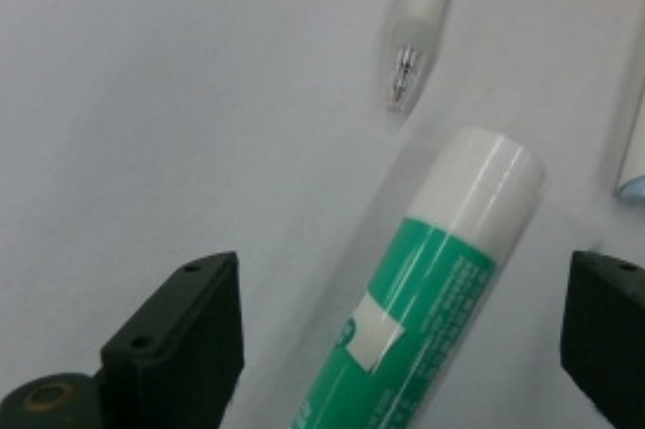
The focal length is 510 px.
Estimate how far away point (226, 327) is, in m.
0.09
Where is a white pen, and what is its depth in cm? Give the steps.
Pixel: (418, 19)
Endpoints: (393, 32), (436, 43)
Apparent size = √((436 - 393)² + (43 - 32)²) = 44 px
Real size ≈ 1.2 cm
Depth = focal length · real size / apparent size = 510 · 1.2 / 44 = 13.9 cm
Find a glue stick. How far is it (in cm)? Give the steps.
Pixel: (472, 205)
Endpoints: (359, 305), (447, 355)
Apparent size = √((447 - 359)² + (355 - 305)²) = 101 px
Real size ≈ 2.3 cm
Depth = focal length · real size / apparent size = 510 · 2.3 / 101 = 11.6 cm
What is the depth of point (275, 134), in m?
0.14
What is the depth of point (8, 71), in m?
0.14
